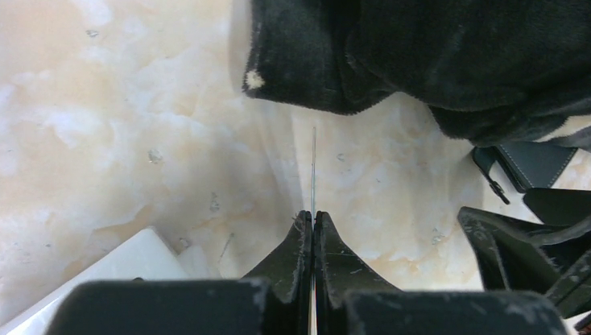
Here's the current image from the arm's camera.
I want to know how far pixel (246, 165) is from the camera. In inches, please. The depth of pixel (246, 165) is 7.6in.
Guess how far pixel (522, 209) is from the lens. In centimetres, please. The range from the camera to pixel (522, 209) is 26.6cm.
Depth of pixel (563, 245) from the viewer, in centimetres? Pixel (563, 245) is at a depth of 13.3cm.
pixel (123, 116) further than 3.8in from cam yep
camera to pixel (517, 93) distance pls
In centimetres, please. In camera coordinates, pixel (517, 93) has a depth of 16.8cm.
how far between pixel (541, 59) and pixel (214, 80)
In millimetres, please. The real-world distance between pixel (541, 59) and pixel (214, 80) is approximately 154mm.
